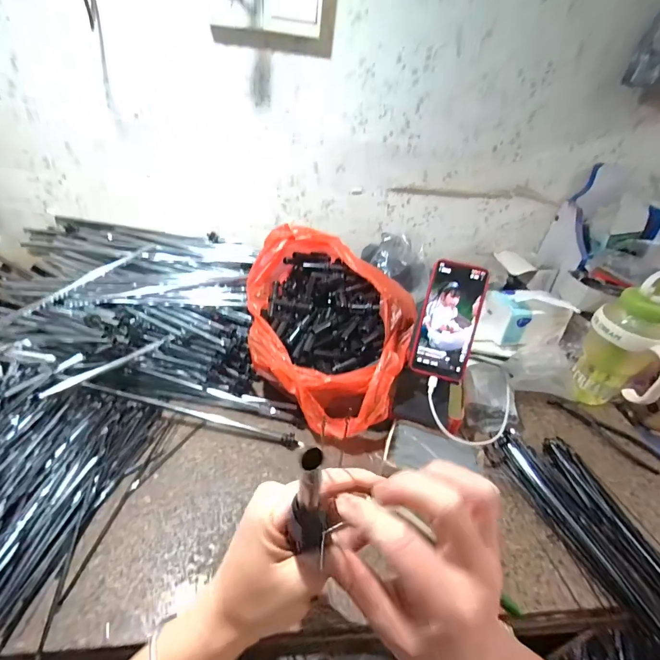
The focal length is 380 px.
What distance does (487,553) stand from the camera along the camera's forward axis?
182mm

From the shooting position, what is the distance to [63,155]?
0.678 metres

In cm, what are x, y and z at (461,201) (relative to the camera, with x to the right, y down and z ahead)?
(28.3, -27.7, 81.4)

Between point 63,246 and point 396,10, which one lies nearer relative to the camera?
point 396,10

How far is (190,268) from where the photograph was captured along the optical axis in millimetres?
764

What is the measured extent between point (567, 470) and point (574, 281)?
42.0 centimetres

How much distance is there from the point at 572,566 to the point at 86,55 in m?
0.999

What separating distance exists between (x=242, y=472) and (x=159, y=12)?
2.291 feet

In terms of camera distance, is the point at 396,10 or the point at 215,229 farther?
the point at 215,229

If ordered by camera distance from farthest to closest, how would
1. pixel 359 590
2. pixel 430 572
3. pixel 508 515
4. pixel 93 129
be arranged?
pixel 93 129, pixel 508 515, pixel 359 590, pixel 430 572

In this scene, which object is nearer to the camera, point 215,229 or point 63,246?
point 63,246

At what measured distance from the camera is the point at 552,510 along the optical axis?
1.645 ft

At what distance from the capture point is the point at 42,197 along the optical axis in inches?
28.53

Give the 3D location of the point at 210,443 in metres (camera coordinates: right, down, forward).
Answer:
(-0.169, 0.161, 0.538)

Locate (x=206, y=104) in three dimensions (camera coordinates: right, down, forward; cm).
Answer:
(-21.8, -39.7, 67.0)

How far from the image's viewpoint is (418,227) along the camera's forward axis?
84.6 centimetres

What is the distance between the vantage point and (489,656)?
18.1cm

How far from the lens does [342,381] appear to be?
53.1 centimetres

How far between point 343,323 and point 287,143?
37.8cm

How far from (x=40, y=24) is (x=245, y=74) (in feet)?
0.989

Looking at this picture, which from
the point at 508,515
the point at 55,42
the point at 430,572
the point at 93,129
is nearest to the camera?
the point at 430,572

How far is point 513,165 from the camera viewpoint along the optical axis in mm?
793

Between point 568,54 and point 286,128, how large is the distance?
516 millimetres
